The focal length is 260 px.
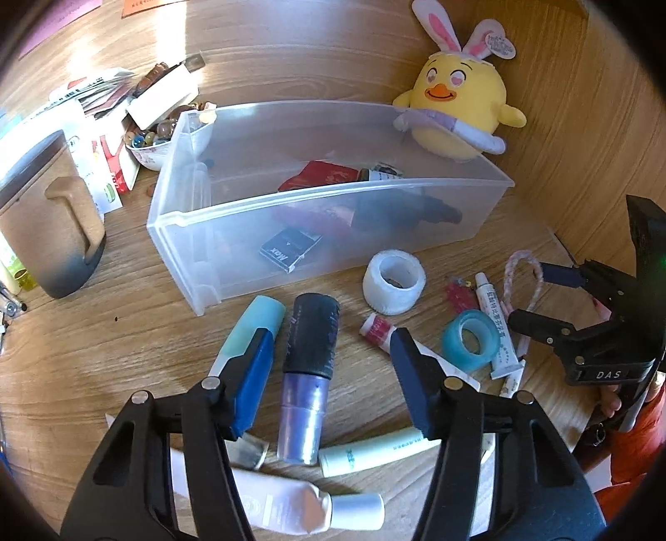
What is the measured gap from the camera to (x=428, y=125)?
0.795 ft

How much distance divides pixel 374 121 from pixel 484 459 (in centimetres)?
32.5

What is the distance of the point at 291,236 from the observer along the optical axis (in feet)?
0.43

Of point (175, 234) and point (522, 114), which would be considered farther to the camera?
point (522, 114)

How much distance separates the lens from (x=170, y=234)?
3.63 inches

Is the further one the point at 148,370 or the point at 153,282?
the point at 153,282

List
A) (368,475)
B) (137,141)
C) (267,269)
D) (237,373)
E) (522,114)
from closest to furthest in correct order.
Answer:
(237,373) → (368,475) → (267,269) → (137,141) → (522,114)

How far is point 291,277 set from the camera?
0.17m

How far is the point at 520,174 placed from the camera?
0.31m

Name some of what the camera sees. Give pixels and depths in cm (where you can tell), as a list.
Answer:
- blue tape roll (470, 339): 15.8 cm
- clear plastic bin (179, 217)
- teal tube (254, 329)
- white tape roll (393, 283)
- brown mug (50, 225)
- black cap (310, 375): 11.3 cm

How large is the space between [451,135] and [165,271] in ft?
0.96

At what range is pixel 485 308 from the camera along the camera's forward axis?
0.542 ft

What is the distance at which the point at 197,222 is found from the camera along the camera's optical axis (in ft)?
0.31

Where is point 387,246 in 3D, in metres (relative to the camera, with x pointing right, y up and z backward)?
(0.040, 0.017, -0.181)

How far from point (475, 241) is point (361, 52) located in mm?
309

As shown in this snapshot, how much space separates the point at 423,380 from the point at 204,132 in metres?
0.25

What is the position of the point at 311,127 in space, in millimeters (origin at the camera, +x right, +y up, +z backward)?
(-21, 147, -234)

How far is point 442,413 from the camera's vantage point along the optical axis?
0.06m
